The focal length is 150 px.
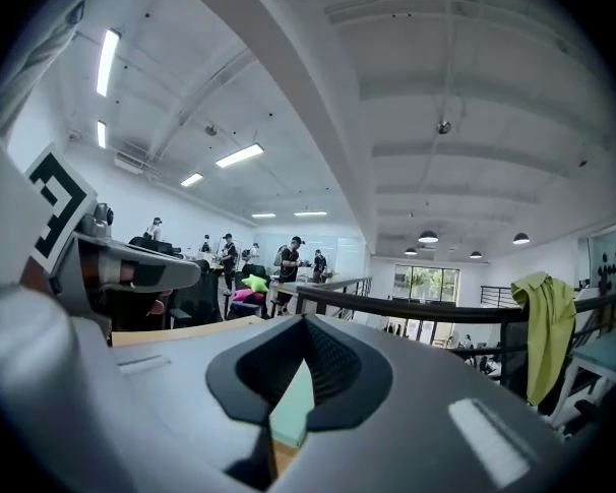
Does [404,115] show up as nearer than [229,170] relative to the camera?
Yes

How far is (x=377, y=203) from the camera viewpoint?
4.78m

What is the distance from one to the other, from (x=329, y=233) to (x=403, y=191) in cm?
299.5

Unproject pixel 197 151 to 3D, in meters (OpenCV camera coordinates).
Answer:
(-2.958, -2.487, 3.135)

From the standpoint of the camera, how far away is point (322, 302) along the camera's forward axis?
2.868 feet

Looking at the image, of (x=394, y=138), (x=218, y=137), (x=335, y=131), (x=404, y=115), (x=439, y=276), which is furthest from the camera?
(x=439, y=276)

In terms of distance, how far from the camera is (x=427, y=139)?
2.10 m

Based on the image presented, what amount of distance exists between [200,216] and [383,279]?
26.585 feet

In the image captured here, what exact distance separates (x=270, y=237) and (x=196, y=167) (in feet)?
12.96

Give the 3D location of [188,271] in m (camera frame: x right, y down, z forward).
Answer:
(-0.131, 0.029, 0.143)

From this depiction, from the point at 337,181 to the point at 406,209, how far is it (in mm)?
4257

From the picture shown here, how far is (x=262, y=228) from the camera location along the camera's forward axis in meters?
6.98

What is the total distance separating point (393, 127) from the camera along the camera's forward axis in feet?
6.87

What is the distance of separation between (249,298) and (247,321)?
3.262ft

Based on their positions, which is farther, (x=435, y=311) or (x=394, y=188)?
(x=394, y=188)

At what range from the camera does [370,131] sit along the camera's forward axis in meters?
2.33

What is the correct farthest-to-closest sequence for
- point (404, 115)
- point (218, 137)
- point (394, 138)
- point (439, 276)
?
point (439, 276)
point (218, 137)
point (394, 138)
point (404, 115)

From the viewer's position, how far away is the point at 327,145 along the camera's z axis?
45.24 inches

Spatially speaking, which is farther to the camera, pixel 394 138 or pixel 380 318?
pixel 380 318

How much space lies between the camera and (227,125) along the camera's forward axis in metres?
2.37

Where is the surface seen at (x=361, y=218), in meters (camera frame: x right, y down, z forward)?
(1.032, -0.546, 2.831)

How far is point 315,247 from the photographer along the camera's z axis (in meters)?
5.97

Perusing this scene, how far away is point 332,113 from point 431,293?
767.1 centimetres
